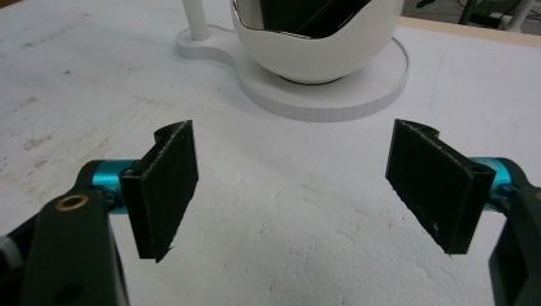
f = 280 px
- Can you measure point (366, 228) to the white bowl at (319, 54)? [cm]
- 11.9 cm.
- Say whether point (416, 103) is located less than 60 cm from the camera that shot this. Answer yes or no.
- Yes.
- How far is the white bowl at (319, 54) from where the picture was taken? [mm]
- 191 mm.
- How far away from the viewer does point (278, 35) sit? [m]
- 0.188 m.
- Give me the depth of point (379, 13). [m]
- 0.179 m.
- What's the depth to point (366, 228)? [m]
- 0.165 m.
